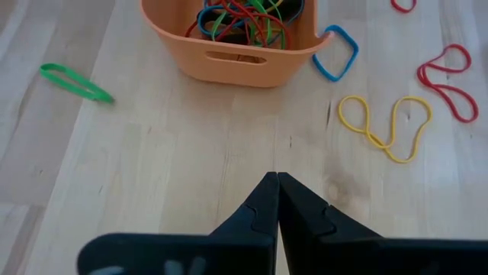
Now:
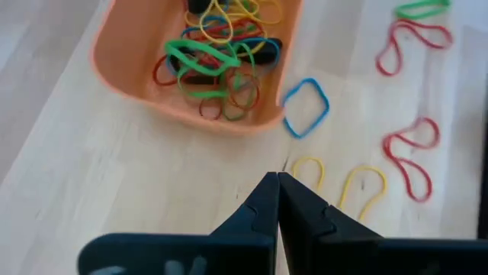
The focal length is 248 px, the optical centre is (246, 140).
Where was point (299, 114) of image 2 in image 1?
[331, 61]
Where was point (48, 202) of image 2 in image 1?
[107, 179]
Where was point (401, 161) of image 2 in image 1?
[440, 87]
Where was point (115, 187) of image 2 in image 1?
[169, 154]
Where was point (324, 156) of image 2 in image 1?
[364, 94]
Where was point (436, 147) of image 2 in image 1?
[470, 70]
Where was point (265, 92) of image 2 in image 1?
[296, 41]
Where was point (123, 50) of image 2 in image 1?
[161, 12]
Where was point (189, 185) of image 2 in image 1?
[241, 141]
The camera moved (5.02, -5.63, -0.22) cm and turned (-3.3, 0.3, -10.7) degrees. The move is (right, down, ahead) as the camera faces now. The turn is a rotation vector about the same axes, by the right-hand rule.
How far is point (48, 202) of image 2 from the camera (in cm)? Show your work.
In image 1: (107, 179)
Lens distortion: small
Without the rotation = (107, 179) rotated by (3.3, -0.3, 10.7) degrees = (102, 138)
Shift in y = 138 - 202 = -64 px
Pixels from centre = 138 - 140 = -2 px
Depth = (focal length * move down - pixels from centre * move ahead) / shift = (248 * (-5.63) - (-2) * (-0.22)) / (-64) = (-1396.24 - 0.44) / (-64) = -1396.68 / (-64) = 21.8 cm
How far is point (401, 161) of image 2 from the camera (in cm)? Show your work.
In image 1: (440, 87)
Lens distortion: small
Without the rotation = (440, 87) rotated by (3.3, -0.3, 10.7) degrees = (448, 109)
Shift in y = 109 - 161 = -52 px
Pixels from centre = 109 - 140 = -31 px
Depth = (focal length * move down - pixels from centre * move ahead) / shift = (248 * (-5.63) - (-31) * (-0.22)) / (-52) = (-1396.24 - 6.82) / (-52) = -1403.06 / (-52) = 27.0 cm
